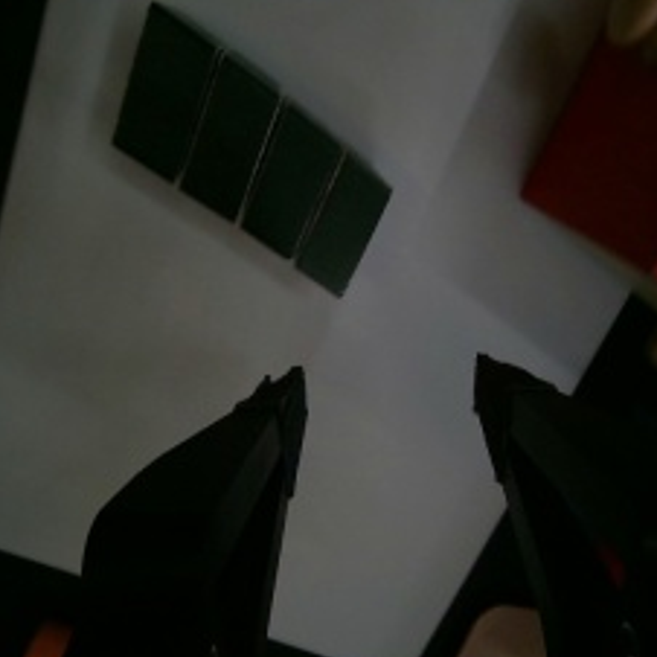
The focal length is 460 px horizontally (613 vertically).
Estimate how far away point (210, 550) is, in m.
0.074
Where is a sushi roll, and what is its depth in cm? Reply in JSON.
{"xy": [257, 178], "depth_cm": 18.3}
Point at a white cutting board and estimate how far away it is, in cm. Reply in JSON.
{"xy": [428, 277], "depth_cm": 22.9}
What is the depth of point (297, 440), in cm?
13.7
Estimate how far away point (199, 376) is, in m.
0.227
